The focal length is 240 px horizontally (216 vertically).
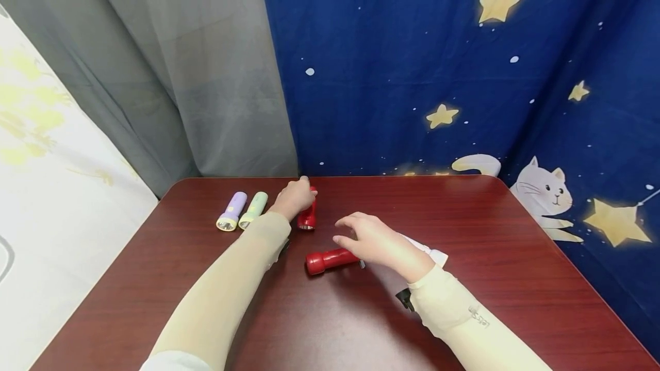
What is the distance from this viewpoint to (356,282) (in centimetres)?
49.5

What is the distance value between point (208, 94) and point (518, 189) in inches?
32.95

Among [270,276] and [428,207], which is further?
[428,207]

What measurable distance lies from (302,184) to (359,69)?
297 millimetres

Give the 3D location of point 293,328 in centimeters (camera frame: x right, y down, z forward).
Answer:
(-7.4, 27.9, 42.5)

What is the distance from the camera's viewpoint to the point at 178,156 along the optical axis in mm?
751

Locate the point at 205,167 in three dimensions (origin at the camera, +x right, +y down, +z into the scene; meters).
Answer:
(-0.399, -0.060, 0.745)

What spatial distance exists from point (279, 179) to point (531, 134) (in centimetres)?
69.7

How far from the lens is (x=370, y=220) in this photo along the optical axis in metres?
0.399

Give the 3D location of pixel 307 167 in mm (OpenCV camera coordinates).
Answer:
(-84, -57, 715)

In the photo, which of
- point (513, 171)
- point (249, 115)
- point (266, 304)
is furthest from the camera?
point (513, 171)

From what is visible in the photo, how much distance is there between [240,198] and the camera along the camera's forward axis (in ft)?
2.069

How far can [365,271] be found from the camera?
0.512 meters

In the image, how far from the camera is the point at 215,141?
0.671 metres

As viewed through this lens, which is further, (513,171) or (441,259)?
(513,171)

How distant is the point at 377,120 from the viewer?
0.607 metres

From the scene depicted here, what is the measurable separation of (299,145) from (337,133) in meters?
0.109

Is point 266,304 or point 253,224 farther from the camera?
point 266,304

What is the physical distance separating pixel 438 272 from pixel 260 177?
581mm

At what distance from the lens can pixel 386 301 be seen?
469mm

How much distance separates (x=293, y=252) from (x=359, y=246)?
0.714 feet

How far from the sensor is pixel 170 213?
2.077ft

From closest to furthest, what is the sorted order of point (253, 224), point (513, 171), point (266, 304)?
point (253, 224), point (266, 304), point (513, 171)
